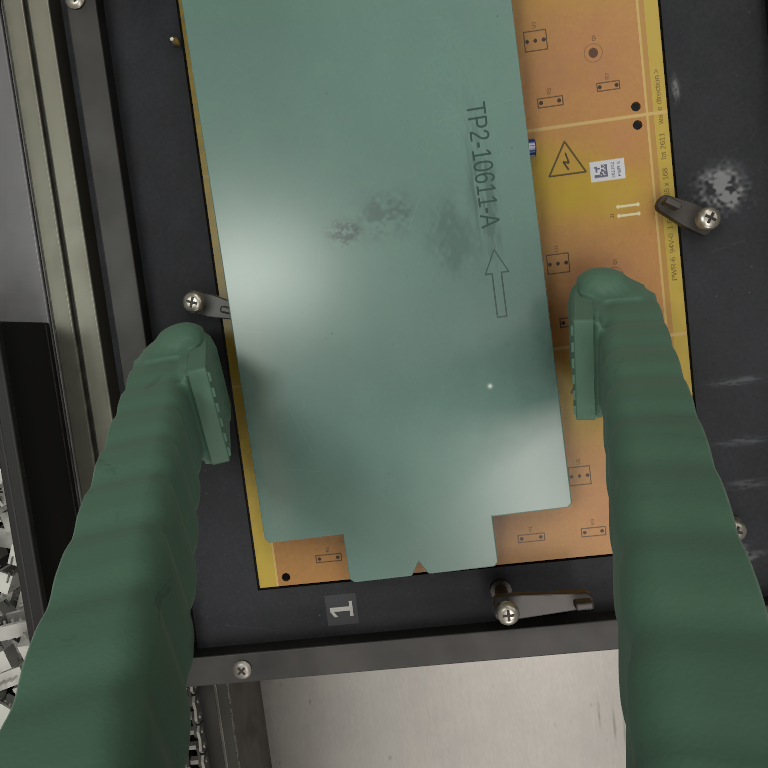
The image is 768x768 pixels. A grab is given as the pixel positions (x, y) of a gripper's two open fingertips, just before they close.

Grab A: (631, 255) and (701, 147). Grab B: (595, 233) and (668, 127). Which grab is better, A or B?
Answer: A

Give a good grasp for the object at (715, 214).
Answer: [[663, 254], [705, 172]]

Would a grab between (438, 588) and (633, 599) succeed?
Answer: Yes

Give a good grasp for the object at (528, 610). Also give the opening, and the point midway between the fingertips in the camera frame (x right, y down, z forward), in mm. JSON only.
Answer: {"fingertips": [[534, 549], [537, 632]], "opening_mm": 31, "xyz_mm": [56, 76, 242]}

